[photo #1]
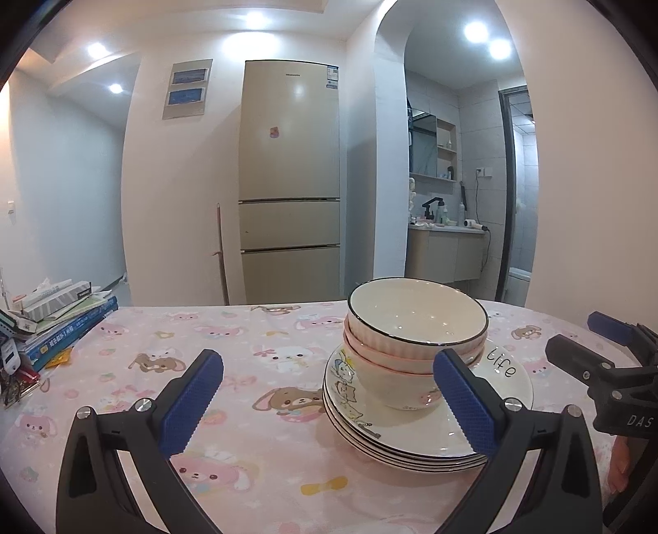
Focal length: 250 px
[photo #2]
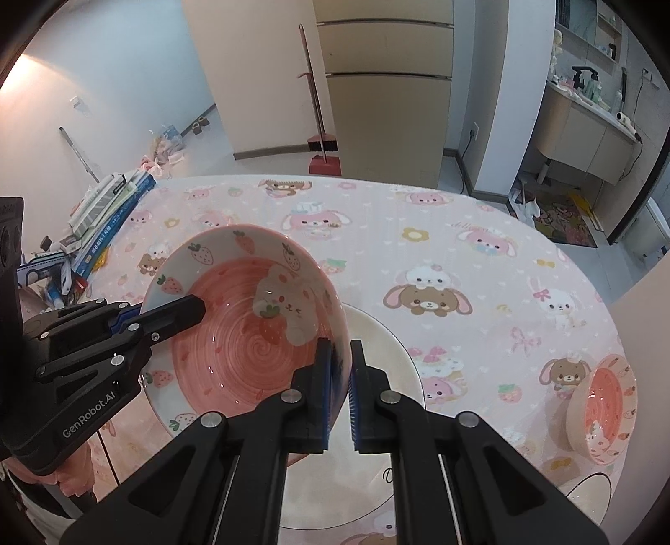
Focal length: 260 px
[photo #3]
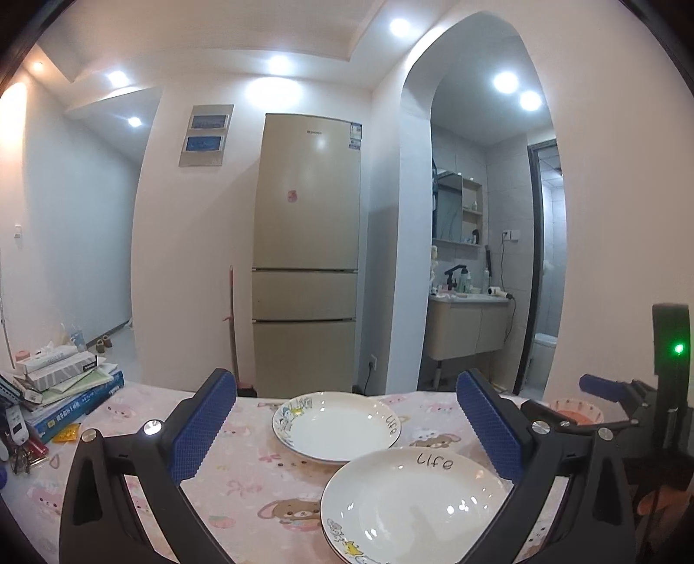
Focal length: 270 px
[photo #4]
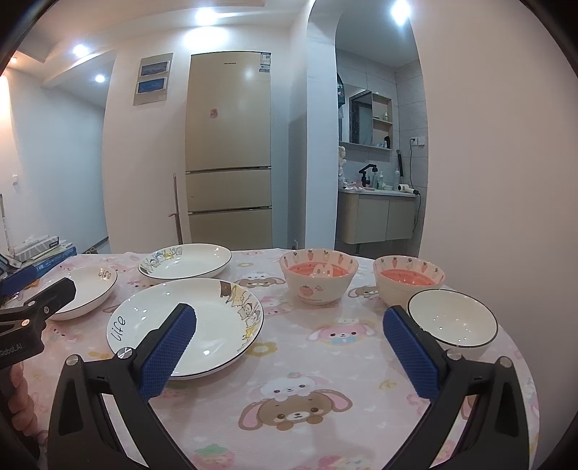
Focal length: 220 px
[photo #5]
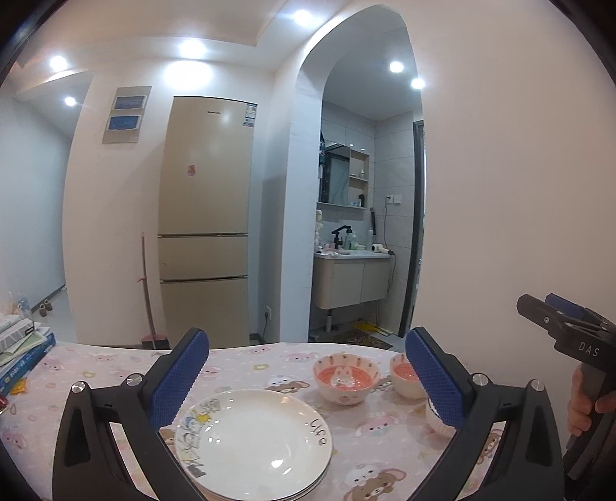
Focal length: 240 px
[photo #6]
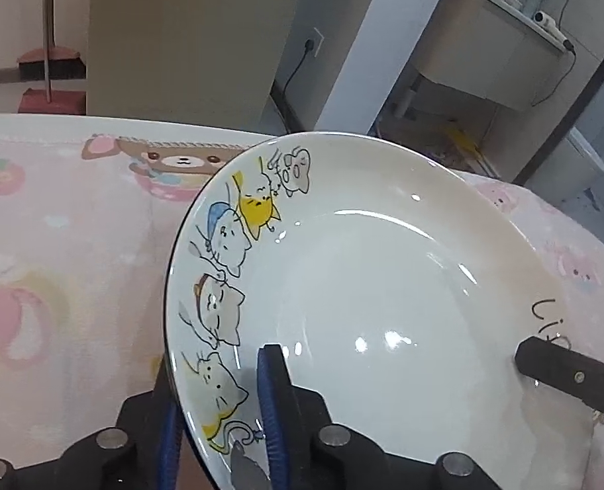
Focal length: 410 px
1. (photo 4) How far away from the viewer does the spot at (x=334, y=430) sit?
Around 0.132 m.
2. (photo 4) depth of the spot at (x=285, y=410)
About 0.153 m from the camera.
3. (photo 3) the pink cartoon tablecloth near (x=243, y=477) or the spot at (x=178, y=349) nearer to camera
It's the pink cartoon tablecloth near (x=243, y=477).
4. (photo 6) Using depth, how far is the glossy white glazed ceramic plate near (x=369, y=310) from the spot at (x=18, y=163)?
It comes to 0.169 m.
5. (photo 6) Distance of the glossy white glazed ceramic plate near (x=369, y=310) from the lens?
That's 0.172 m.
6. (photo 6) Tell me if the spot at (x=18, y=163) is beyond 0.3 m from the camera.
No
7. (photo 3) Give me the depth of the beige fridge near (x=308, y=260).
I'd estimate 1.252 m.
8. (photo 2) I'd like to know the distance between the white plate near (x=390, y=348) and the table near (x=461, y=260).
It's about 0.163 m.
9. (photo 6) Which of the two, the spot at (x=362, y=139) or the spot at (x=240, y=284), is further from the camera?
That would be the spot at (x=362, y=139).
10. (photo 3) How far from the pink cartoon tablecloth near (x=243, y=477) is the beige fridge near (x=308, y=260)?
About 1.064 m apart.
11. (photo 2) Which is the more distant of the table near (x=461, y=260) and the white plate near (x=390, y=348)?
My answer is the table.
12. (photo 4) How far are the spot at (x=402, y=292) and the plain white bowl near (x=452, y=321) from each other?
The distance is about 0.082 m.
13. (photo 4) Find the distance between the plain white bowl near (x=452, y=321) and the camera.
The camera is 0.202 m from the plain white bowl near (x=452, y=321).
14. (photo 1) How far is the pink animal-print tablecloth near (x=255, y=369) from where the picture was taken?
I'd say 0.287 m.
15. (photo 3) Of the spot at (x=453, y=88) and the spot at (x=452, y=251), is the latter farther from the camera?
Yes
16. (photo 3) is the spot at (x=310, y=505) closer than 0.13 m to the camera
No
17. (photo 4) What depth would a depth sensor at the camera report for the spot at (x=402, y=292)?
Approximately 0.264 m.
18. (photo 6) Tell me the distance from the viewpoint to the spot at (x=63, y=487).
Depth: 0.053 m.
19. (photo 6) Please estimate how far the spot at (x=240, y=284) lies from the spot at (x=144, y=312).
Around 0.035 m.
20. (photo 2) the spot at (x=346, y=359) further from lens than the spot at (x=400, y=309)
No
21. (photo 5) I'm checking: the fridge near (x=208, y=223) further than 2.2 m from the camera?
No
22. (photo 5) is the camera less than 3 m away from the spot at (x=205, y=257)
Yes
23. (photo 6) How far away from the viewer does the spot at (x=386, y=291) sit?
Somewhere near 0.182 m.
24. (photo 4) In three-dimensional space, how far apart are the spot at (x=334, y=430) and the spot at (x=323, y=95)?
roughly 1.668 m
